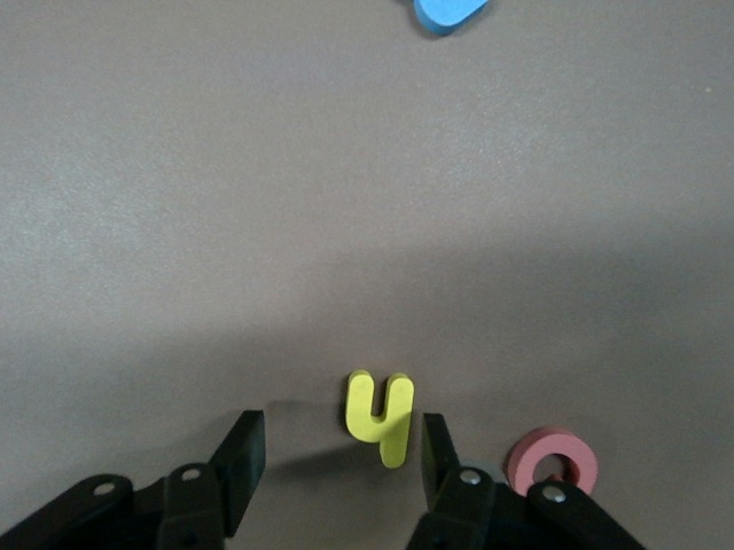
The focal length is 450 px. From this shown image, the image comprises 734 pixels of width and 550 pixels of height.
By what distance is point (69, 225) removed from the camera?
0.491 feet

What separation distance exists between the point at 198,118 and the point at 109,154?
1.27 inches

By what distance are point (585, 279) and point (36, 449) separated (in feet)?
0.684

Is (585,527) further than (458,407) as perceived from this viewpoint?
No

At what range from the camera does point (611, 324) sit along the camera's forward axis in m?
0.172

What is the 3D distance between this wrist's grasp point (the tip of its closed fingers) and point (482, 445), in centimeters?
5.4

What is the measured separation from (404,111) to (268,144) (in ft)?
0.161

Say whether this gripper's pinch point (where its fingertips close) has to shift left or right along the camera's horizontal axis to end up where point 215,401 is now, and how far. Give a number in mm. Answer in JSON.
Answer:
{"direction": "left", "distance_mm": 45}

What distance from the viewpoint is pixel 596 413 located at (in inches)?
6.86

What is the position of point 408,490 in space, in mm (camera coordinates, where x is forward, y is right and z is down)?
(169, 15, 81)

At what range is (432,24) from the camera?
15.1 centimetres

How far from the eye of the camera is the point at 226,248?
155mm

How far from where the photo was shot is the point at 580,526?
95 millimetres

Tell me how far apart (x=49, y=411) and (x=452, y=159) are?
16.8 centimetres

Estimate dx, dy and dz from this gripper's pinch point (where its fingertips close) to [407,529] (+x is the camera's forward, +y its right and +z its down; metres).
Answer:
(0.006, 0.025, 0.034)

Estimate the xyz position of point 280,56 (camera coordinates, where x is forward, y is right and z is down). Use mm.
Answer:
(152, -31, -77)

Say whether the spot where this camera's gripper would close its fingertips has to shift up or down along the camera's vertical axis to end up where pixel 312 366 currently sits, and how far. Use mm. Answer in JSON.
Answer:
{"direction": "up", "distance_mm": 31}

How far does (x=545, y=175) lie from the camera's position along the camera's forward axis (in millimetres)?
165

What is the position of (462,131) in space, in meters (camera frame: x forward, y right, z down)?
(0.160, 0.033, -0.054)

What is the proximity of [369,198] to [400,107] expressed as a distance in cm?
3.4

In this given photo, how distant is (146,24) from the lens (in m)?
0.147

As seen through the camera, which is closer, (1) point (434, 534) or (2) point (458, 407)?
(1) point (434, 534)

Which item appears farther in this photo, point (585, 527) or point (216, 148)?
point (216, 148)

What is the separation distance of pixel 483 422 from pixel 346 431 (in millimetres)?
52

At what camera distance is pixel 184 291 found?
0.508 feet
